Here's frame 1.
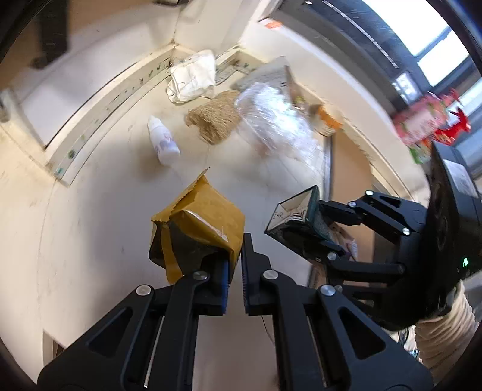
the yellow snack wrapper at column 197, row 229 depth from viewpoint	0.089 metres
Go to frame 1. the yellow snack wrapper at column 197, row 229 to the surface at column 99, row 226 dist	0.133 metres
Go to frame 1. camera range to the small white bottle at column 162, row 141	0.182 metres
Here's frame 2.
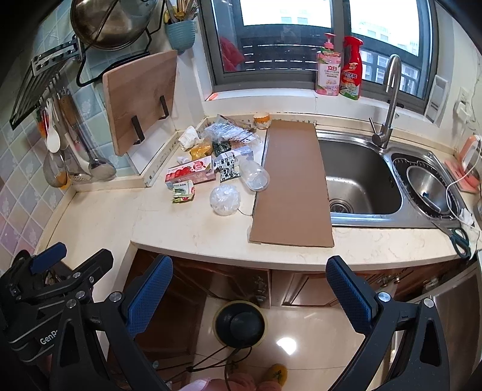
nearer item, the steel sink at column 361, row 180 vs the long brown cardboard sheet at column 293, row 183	the long brown cardboard sheet
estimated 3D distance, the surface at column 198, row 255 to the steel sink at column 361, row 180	0.736 metres
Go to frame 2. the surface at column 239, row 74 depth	0.730 metres
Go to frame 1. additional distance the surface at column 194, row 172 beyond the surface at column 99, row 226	0.062 metres
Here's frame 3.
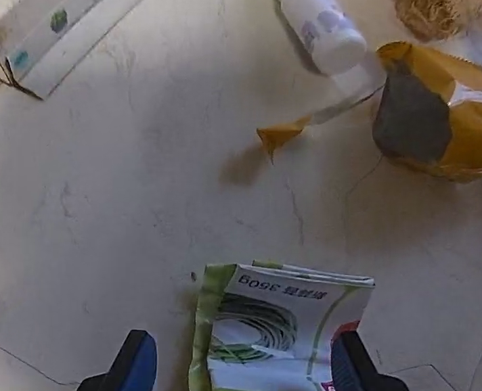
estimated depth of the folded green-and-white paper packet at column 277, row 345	0.128 metres
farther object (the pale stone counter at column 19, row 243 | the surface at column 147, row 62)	the surface at column 147, row 62
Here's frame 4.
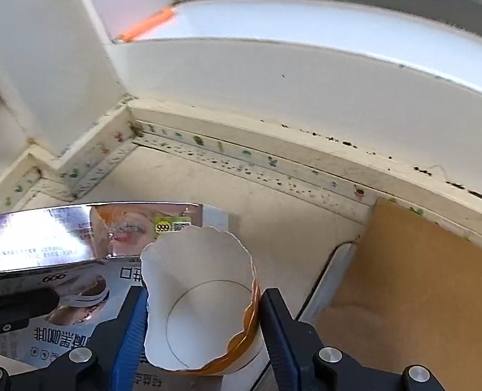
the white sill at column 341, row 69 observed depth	0.202 metres
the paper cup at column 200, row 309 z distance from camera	0.108 metres
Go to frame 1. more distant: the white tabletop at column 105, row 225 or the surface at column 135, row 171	the surface at column 135, row 171
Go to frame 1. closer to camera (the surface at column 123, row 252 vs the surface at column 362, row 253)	the surface at column 123, row 252
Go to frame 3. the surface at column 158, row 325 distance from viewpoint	0.144 metres
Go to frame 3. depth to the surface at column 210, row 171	0.165 metres
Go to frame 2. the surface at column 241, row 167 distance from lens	0.521 metres
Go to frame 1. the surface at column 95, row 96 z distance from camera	0.156 metres
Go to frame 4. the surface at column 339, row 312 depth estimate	0.182 metres
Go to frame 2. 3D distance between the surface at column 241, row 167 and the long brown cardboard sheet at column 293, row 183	0.153 metres
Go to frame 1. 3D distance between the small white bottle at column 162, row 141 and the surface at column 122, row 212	0.086 metres
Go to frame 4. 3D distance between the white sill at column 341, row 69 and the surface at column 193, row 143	0.162 metres
